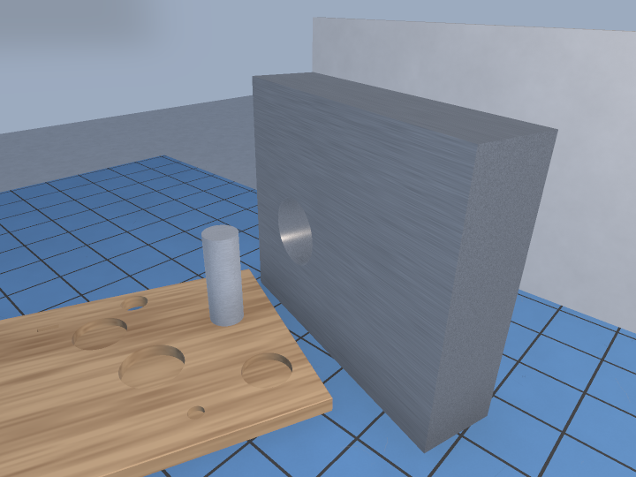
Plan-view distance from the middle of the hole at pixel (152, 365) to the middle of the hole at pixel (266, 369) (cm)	7.4
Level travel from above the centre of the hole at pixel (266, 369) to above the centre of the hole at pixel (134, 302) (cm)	13.1
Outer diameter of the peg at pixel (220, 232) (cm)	2.5
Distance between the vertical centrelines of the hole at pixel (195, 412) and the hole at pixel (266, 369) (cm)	5.2
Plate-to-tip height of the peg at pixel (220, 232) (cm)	7.0
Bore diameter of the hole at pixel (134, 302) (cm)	2.0
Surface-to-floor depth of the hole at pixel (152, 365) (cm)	0.9
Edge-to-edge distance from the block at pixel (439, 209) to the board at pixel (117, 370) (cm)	0.7
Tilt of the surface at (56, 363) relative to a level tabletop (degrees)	0
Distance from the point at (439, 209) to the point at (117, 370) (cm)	22.4
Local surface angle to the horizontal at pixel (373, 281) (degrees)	90
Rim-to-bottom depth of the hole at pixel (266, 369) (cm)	0.6
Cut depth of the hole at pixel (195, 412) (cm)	0.4
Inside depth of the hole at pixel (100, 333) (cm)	0.7
